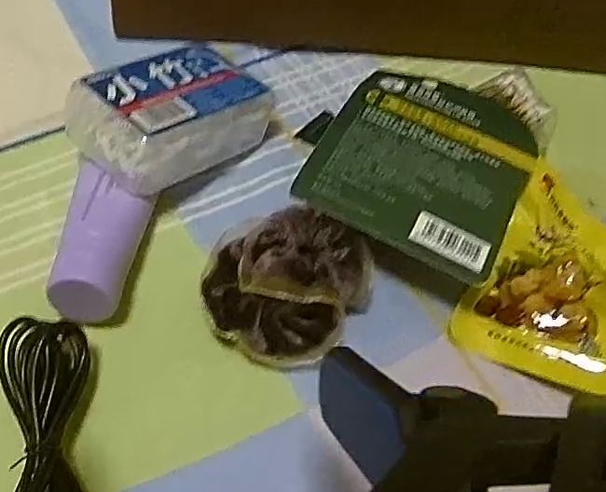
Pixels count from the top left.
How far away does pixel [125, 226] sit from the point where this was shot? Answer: about 269 millimeters
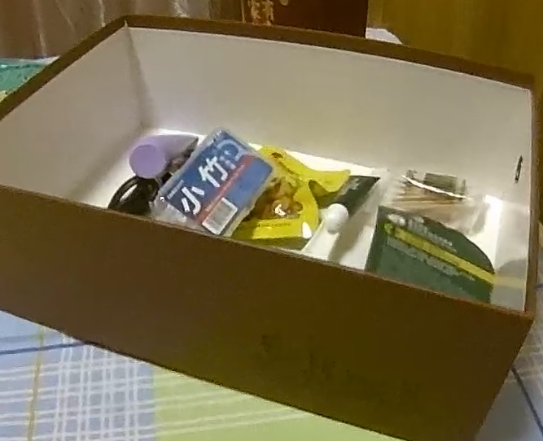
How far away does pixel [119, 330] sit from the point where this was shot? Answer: about 345 millimeters
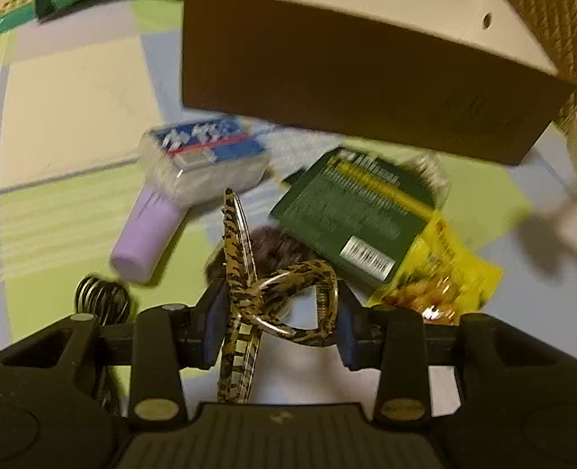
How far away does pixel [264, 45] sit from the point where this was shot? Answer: about 287 millimeters
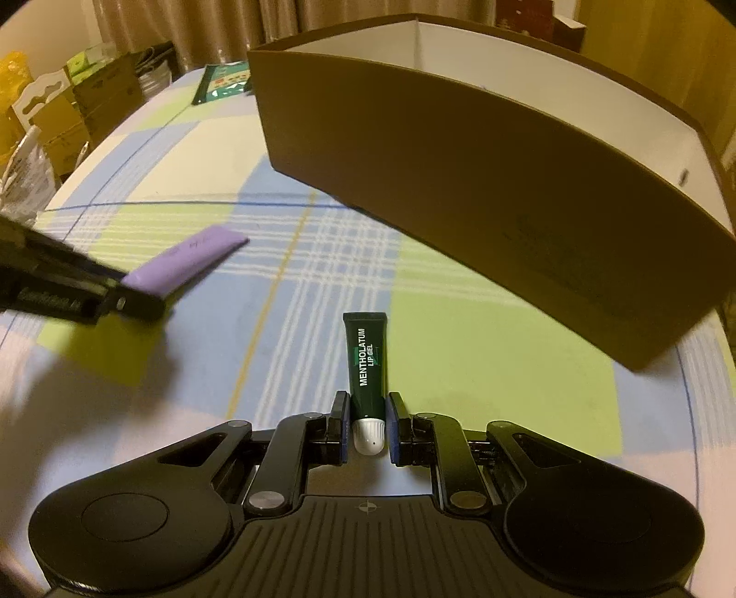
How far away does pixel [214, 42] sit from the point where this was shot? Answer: about 1026 millimeters
